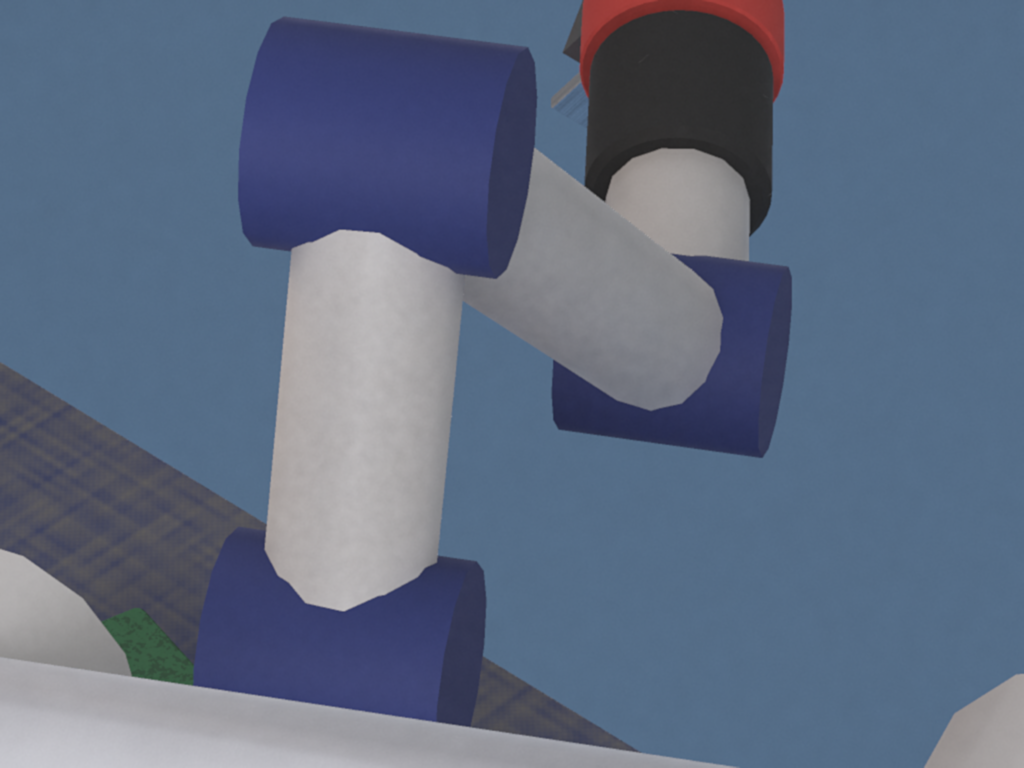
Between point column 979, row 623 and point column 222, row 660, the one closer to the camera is point column 222, row 660.
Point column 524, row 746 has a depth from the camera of 0.93 m.
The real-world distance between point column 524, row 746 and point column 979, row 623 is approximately 2.05 m.
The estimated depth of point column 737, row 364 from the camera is 1.51 m.
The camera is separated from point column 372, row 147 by 1.25 m.
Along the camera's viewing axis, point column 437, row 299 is 1.27 m out.
